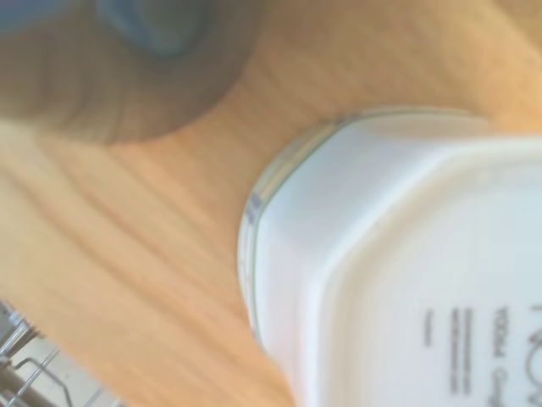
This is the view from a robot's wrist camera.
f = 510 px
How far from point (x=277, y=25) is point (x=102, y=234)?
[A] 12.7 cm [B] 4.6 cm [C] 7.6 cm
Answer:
[C] 7.6 cm
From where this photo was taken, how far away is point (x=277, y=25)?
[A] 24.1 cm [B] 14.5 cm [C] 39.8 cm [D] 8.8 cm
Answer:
[B] 14.5 cm
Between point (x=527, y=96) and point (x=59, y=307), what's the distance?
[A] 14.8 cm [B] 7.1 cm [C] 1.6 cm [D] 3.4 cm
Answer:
[A] 14.8 cm
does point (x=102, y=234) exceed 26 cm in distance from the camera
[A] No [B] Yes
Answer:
[A] No
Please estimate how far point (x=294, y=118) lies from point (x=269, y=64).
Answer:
1.7 cm.
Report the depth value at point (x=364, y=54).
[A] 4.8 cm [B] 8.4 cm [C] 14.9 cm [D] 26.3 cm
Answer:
[C] 14.9 cm
